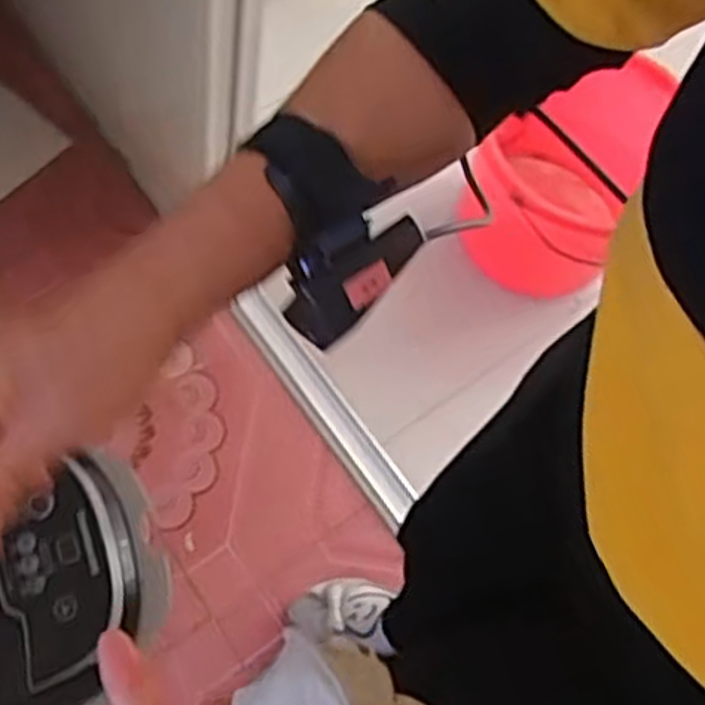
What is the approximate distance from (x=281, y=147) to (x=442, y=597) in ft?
2.07

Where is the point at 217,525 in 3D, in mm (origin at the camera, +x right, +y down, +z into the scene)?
(-189, 236, 1308)

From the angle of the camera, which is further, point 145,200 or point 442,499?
point 145,200

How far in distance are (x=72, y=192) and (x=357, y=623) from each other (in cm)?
81.9

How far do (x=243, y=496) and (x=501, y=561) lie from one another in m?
0.51

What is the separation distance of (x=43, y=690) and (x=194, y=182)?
0.93m

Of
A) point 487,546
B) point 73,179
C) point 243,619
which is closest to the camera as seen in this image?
point 487,546

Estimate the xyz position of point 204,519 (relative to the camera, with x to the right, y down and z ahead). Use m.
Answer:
(-0.208, 0.228, 1.307)

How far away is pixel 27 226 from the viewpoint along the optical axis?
4.802 feet

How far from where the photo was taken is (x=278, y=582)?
4.256ft

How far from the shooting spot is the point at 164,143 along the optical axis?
1572 mm

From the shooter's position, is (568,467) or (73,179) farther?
(73,179)

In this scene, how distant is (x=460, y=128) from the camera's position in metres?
0.41

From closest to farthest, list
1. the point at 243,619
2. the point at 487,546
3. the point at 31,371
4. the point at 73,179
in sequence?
the point at 31,371
the point at 487,546
the point at 243,619
the point at 73,179

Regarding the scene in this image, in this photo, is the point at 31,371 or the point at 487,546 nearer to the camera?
the point at 31,371

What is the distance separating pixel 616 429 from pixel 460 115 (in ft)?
0.50

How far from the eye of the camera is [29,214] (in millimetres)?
1471

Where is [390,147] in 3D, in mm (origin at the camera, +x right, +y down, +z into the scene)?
(16, -90, 395)

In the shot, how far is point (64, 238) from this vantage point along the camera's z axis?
1469 millimetres

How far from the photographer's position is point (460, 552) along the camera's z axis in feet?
3.05

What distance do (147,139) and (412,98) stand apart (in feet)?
4.12

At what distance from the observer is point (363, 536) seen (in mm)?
1343

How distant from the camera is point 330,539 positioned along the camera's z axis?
4.384 ft
